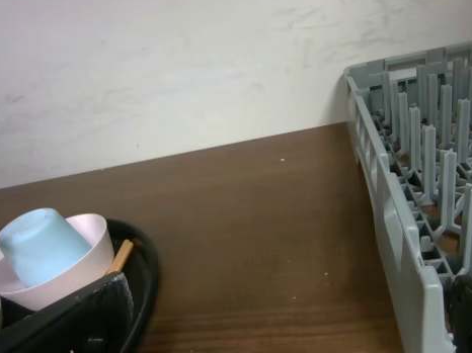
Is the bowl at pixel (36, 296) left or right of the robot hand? Left
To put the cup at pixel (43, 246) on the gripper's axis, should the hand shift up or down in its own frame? Down
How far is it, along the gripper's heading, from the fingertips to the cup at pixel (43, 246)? Roughly 192 millimeters
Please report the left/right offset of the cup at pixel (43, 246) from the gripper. Left 244 millimeters
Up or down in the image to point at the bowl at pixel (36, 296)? Down
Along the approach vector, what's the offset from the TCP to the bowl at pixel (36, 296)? Roughly 163 millimeters
